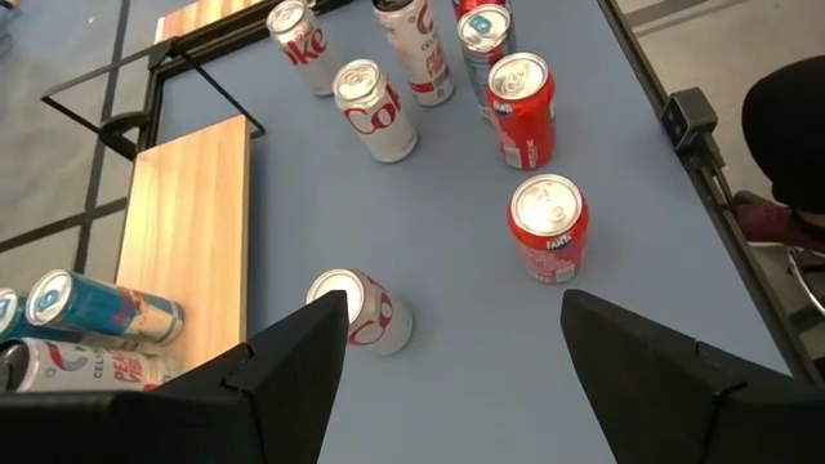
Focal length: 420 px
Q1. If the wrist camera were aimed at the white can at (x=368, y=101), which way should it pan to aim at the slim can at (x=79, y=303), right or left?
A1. left

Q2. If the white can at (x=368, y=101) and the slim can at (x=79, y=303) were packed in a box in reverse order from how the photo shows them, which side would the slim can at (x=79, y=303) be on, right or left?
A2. right

